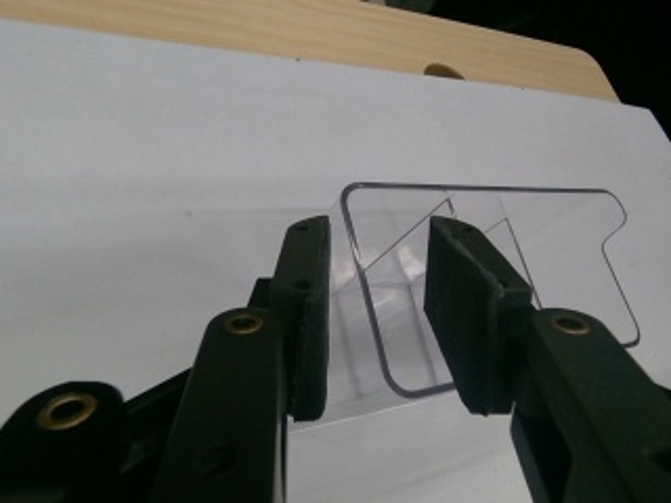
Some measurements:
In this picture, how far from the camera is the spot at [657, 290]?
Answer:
Its depth is about 33.8 cm.
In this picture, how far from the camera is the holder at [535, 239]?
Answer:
Its depth is about 30.7 cm.
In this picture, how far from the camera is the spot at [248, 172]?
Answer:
Its depth is about 24.2 cm.
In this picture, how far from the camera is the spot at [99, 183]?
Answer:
Its depth is about 21.0 cm.
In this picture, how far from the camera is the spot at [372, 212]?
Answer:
Its depth is about 26.2 cm.
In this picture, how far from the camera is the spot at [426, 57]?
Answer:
Its depth is about 38.1 cm.
